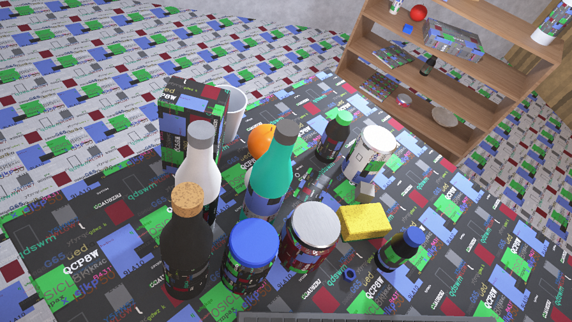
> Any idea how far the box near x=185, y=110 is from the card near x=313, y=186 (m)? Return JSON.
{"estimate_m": 0.294}
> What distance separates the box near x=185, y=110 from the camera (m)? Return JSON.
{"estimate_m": 0.471}
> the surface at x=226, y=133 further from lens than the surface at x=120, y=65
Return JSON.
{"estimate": false}
